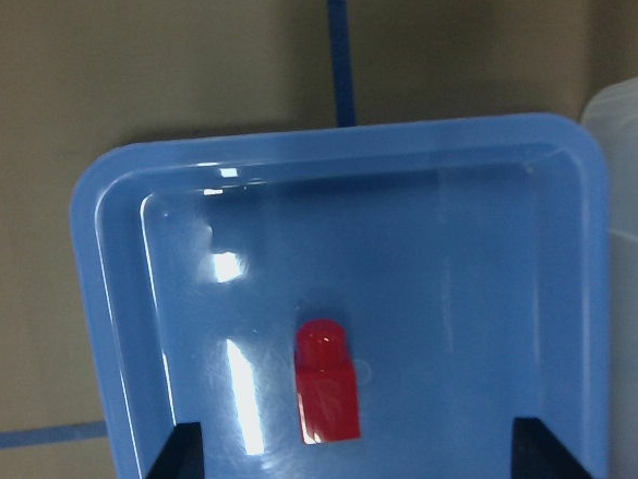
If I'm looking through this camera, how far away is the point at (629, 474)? ~0.254 m
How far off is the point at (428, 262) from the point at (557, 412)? ~0.111 m
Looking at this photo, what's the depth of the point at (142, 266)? ~0.254 m
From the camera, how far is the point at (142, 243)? ~0.254 m
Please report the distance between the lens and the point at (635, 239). ~0.230 m
